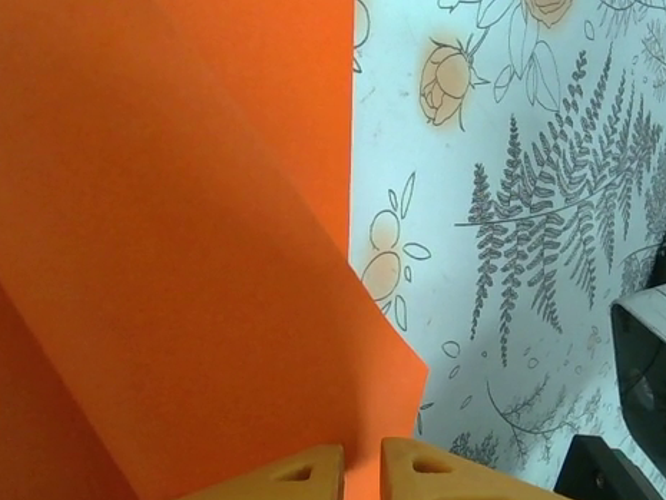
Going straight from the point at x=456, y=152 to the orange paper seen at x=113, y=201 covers 8 cm.
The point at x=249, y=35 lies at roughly 8 cm from the camera.
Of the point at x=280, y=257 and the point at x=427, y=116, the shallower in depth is the point at x=280, y=257.
